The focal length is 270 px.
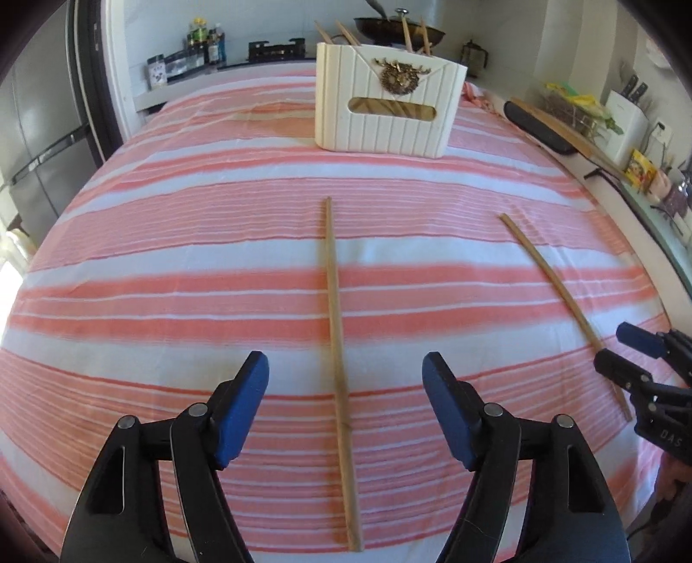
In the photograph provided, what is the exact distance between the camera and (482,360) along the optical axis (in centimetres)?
13.6

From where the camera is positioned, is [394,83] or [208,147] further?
[208,147]

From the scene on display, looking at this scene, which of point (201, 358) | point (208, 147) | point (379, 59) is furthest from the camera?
point (208, 147)

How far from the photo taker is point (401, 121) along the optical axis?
0.241 meters

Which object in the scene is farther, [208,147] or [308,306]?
[208,147]

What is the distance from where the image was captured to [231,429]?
0.223 feet

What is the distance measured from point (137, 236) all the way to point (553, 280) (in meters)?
0.364

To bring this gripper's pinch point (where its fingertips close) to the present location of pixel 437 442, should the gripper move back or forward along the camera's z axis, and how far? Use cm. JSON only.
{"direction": "back", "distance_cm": 2.3}

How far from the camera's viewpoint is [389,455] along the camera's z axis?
104 millimetres

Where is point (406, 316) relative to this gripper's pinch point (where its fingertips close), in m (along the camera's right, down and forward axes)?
(0.037, -0.017, 0.021)

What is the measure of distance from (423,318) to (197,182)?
9.46 inches

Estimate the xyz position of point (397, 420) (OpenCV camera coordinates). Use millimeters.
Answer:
(26, 64, 115)

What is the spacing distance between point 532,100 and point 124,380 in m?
1.153

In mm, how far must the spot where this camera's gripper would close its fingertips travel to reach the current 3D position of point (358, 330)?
20

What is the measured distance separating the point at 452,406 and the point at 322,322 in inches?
3.41

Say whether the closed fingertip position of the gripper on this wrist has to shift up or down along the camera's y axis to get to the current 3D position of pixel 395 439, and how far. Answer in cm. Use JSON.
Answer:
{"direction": "down", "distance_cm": 3.7}

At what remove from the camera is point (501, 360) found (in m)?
0.136

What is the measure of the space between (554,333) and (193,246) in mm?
275

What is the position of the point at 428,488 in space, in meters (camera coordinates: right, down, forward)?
(0.040, 0.094, 0.093)

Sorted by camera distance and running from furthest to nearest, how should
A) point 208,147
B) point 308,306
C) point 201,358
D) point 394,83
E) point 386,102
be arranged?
point 208,147, point 386,102, point 394,83, point 308,306, point 201,358

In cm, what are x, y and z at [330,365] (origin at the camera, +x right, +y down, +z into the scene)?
(-0.7, 4.0, 13.2)

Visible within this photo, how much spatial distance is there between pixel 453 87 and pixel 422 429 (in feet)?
0.993

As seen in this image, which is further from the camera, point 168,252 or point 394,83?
point 394,83

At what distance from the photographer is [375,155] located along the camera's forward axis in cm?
26.7

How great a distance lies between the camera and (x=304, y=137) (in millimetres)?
290

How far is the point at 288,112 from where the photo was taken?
349 mm

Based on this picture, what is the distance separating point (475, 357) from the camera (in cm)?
13.7
